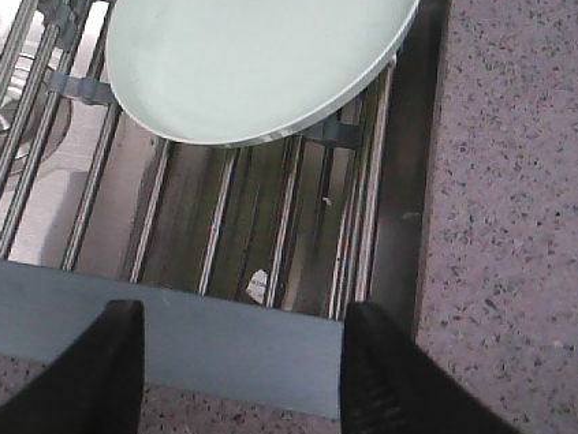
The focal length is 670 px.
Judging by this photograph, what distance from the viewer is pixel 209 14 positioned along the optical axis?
360 mm

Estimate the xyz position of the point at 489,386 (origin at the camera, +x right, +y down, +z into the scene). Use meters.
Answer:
(0.074, 0.062, 0.257)

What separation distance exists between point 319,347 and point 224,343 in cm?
3.4

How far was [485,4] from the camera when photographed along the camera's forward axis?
321 millimetres

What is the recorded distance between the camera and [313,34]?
32.1 cm

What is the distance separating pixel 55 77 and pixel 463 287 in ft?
0.760

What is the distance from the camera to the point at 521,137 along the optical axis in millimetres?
294

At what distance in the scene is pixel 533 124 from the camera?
0.297 metres

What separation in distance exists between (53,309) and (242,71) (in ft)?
0.496

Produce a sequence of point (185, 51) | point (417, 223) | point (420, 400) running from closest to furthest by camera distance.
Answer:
point (420, 400), point (417, 223), point (185, 51)

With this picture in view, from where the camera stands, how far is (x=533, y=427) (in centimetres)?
25.3

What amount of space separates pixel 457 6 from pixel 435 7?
0.040ft

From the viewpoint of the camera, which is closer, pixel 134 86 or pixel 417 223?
pixel 417 223

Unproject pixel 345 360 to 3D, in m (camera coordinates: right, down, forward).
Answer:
(0.009, 0.024, 0.116)

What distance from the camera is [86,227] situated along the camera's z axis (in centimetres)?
31.8

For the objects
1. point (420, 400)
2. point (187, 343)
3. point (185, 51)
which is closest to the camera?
point (420, 400)

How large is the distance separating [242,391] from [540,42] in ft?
0.675

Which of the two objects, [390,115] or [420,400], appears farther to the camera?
[390,115]

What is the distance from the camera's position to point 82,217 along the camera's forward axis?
1.029 feet

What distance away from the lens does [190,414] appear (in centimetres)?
24.8

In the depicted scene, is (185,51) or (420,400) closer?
(420,400)

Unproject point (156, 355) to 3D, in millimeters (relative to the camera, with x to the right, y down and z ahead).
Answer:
(-49, 51, 248)

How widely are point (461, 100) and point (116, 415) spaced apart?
0.795ft
